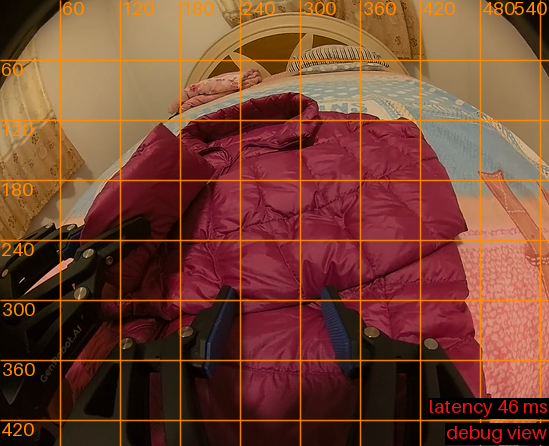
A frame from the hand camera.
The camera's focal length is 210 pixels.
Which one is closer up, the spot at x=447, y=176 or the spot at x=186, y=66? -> The spot at x=447, y=176
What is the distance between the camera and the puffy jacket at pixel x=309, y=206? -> 0.149 m
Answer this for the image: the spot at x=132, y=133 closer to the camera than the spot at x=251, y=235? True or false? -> False
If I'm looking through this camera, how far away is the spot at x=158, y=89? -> 1.343 m
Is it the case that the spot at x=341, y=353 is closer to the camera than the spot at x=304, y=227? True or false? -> True
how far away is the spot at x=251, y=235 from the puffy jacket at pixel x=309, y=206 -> 0.046 m
